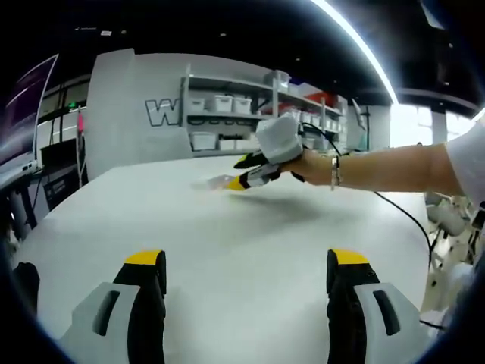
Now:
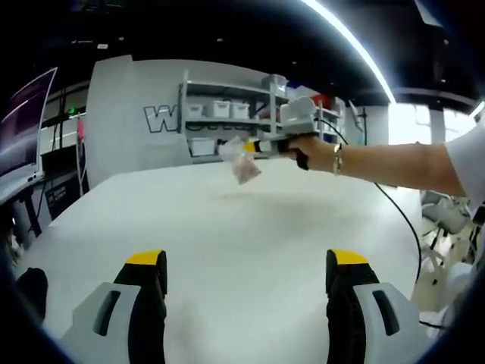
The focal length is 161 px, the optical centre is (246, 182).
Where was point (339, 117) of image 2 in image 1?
[341, 115]
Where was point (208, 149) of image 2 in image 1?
[210, 144]
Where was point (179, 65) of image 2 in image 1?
[181, 59]
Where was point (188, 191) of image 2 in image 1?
[188, 185]
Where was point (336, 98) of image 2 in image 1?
[339, 97]
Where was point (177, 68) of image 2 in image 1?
[180, 62]
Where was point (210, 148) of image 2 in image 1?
[211, 142]
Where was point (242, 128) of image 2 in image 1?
[244, 123]
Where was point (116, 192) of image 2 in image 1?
[115, 185]
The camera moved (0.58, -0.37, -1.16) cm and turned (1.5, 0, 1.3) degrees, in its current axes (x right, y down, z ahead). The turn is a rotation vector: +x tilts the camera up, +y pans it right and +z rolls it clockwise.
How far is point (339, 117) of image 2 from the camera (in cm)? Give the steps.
Match in image 1: (341, 115)
Lens distortion: too large to triangulate
Estimated depth ≈ 370.6 cm
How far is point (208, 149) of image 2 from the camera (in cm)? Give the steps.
Match in image 1: (210, 144)
Lens distortion: small
With the camera's turn undone = (210, 144) rotated by (-1.5, 0, -1.3) degrees = (209, 149)
Parallax in x = 209 - 208 = 1 px, too small to triangulate
Estimated depth ≈ 236.1 cm
